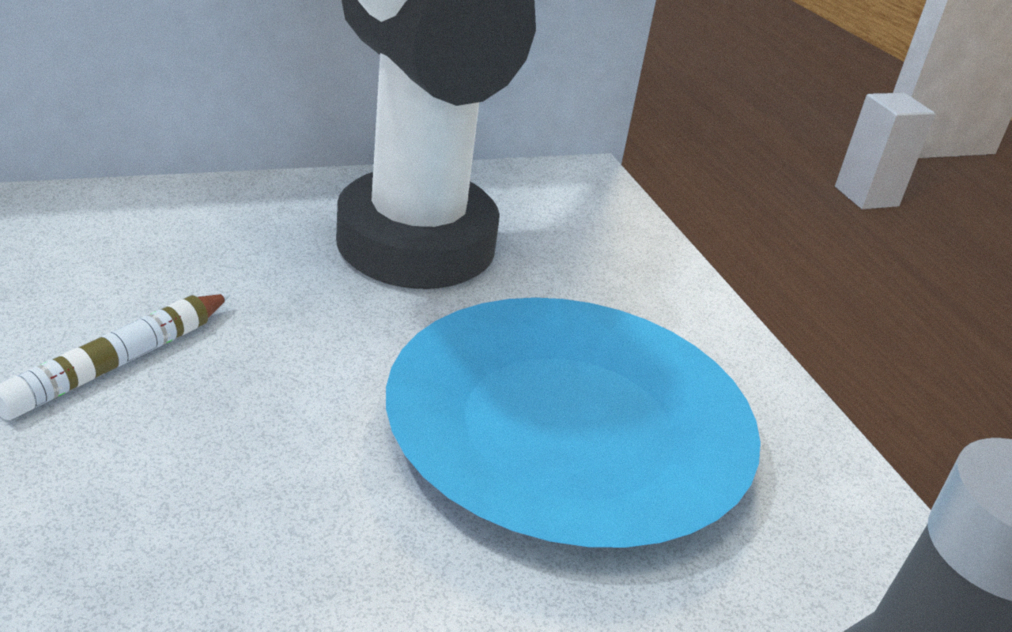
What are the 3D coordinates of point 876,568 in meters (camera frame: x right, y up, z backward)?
(0.181, -0.123, -0.501)

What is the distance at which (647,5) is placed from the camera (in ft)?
2.552

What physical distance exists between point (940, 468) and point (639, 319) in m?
1.453

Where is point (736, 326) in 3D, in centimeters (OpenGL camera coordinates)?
(14.8, -0.7, -65.9)

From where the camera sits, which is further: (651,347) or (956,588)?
(651,347)

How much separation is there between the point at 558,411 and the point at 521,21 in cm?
22.0

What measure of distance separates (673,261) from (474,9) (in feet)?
0.802

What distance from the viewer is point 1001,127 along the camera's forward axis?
303.5 cm

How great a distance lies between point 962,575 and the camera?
207 mm

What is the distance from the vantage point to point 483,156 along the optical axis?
0.807 m

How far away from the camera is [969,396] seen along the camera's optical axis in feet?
6.740

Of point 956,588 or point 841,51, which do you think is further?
point 841,51

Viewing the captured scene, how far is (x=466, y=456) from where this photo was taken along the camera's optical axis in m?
0.518

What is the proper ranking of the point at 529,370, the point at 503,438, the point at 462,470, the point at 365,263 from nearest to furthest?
the point at 462,470
the point at 503,438
the point at 529,370
the point at 365,263

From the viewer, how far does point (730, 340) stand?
2.118 ft

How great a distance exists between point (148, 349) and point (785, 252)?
2.078 m

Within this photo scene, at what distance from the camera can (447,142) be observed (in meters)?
0.614
